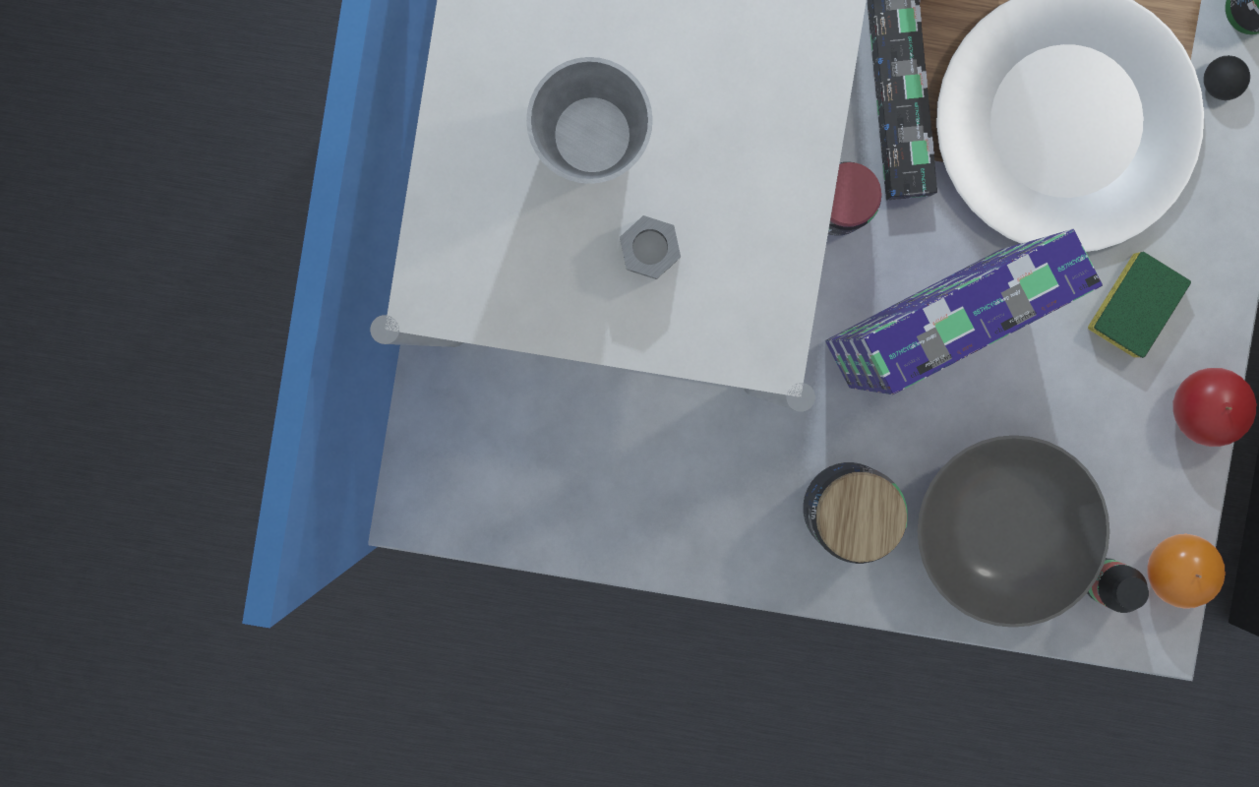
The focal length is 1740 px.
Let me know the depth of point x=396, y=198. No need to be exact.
1.5 metres
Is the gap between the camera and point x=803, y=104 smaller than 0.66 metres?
No
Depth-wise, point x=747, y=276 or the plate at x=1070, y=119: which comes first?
Point x=747, y=276
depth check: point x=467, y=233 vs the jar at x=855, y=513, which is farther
The jar at x=855, y=513
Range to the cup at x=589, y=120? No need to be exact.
1.2 metres
